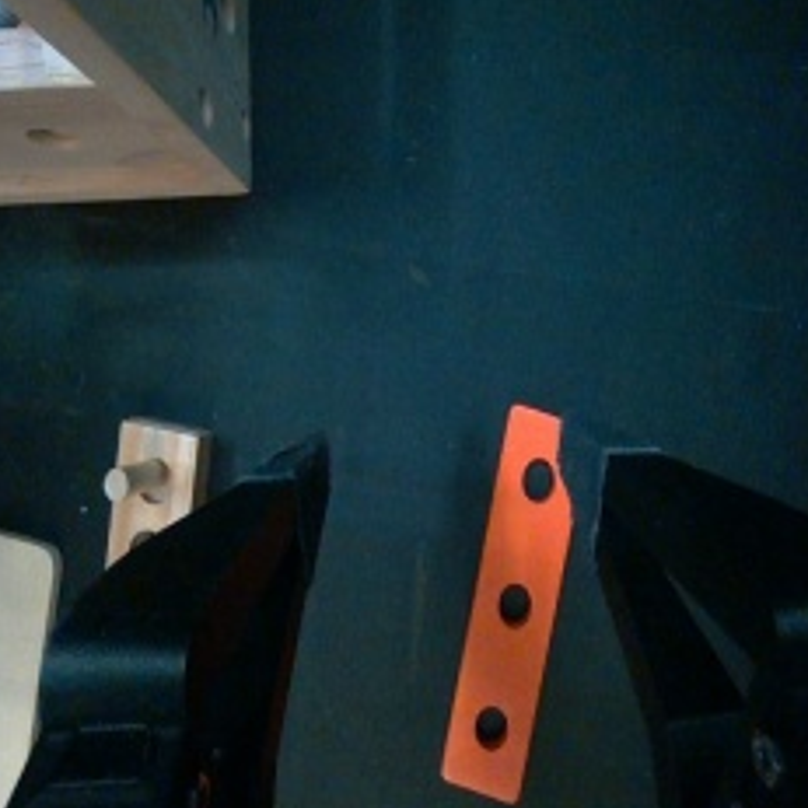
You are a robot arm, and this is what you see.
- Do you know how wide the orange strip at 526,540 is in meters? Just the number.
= 0.027
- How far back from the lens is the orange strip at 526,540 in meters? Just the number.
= 0.196
